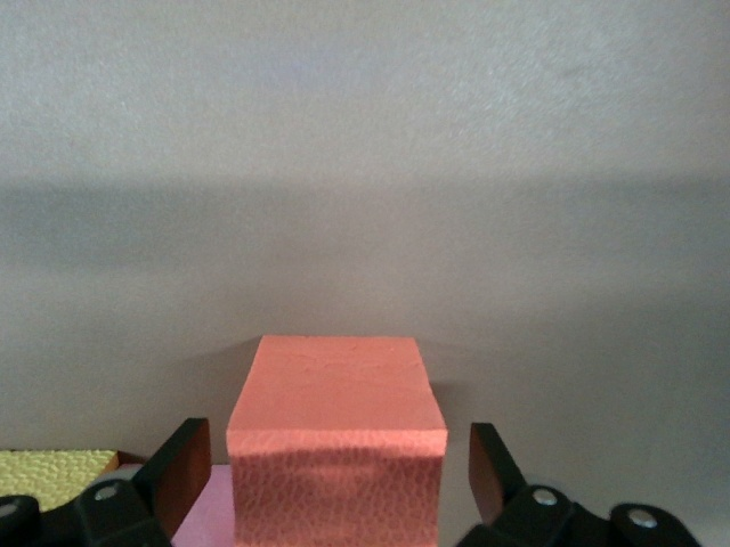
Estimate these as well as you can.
What's the camera's distance to the salmon-red block at pixel 337,438? A rough figure will do. -> about 11 centimetres
How far away does the yellow block at pixel 51,465 sit from the point where this was shot? A rough figure will do. -> about 17 centimetres
Tell me the distance from the viewpoint to the spot at pixel 108,482. A rough figure will do. -> about 11 centimetres
The spot at pixel 598,520 — depth? A rough figure will do. -> about 10 centimetres
The spot at pixel 505,405 from the spot at pixel 548,196, distance? A rough figure will do. -> about 9 centimetres
Depth reading at the spot at pixel 548,196? A rough figure will do. -> about 16 centimetres
